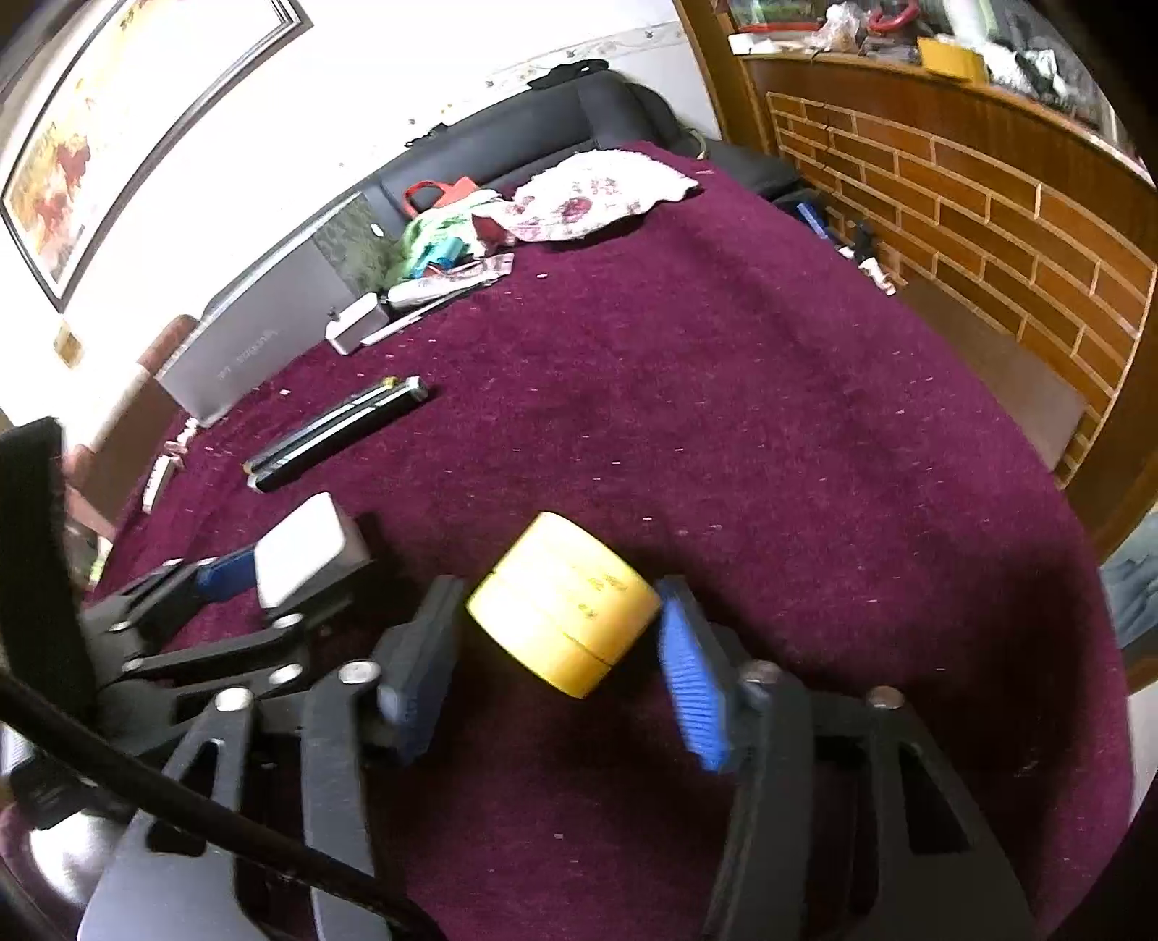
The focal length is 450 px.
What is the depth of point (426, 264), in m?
0.323
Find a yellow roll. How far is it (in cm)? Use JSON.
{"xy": [565, 612], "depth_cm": 9.3}
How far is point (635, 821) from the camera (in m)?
0.086
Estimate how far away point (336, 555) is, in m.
0.145
